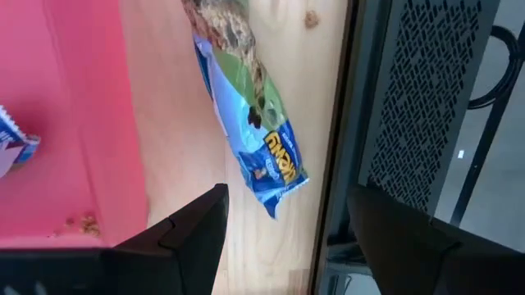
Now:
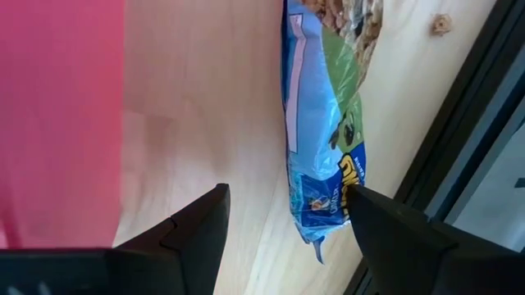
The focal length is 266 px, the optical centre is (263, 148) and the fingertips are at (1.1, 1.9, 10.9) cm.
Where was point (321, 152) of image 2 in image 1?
[243, 131]
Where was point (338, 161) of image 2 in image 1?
[263, 137]
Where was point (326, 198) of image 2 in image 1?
[262, 167]
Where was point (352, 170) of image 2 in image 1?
[277, 143]
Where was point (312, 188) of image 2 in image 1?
[250, 161]
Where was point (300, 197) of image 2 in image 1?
[246, 171]
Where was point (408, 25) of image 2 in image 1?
[287, 24]
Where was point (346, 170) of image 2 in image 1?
[271, 143]
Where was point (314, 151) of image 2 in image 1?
[238, 131]
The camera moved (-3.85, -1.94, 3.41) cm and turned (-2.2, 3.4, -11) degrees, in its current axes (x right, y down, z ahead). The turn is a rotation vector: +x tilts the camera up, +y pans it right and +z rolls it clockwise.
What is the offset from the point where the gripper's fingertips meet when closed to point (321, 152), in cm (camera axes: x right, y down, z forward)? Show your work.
In image 1: (243, 131)
Lens distortion: small
With the camera's turn undone = (243, 131) rotated by (2.2, -3.4, 11) degrees = (232, 116)
Parallax in x = 232 - 321 = -89 px
Pixels from centre = 232 - 263 = -31 px
Depth = (focal length · move right - pixels from centre · move ahead) / parallax = (266 · (-3.85) - (-31) · 3.41) / (-89) = (-1024.1 - (-105.71)) / (-89) = -918.39 / (-89) = 10.3 cm
Right of the camera = (x - centre x) · depth / focal length = (321 - 263) · 10.3 / 266 = 2.2 cm
Down from the camera = (y - centre y) · depth / focal length = (152 - 148) · 10.3 / 266 = 0.2 cm
Offset = (right, down, depth) - fingertips = (2.2, 0.2, 10.3) - (1.1, 1.9, 10.9) = (1.1, -1.7, -0.6) cm
Between the fingers? no
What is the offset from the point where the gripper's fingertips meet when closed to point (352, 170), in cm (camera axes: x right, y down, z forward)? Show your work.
In image 1: (277, 143)
Lens distortion: small
With the camera's turn undone = (277, 143) rotated by (2.2, -3.4, 11) degrees = (263, 134)
Parallax in x = 263 - 352 = -89 px
Pixels from centre = 263 - 263 = 0 px
Depth = (focal length · move right - pixels from centre · move ahead) / parallax = (266 · (-3.85) - 0 · 3.41) / (-89) = (-1024.1 - 0) / (-89) = -1024.1 / (-89) = 11.5 cm
Right of the camera = (x - centre x) · depth / focal length = (352 - 263) · 11.5 / 266 = 3.8 cm
Down from the camera = (y - centre y) · depth / focal length = (170 - 148) · 11.5 / 266 = 1.0 cm
Offset = (right, down, depth) - fingertips = (3.8, 1.0, 11.5) - (1.1, 1.9, 10.9) = (2.7, -0.9, 0.6) cm
Between the fingers? maybe
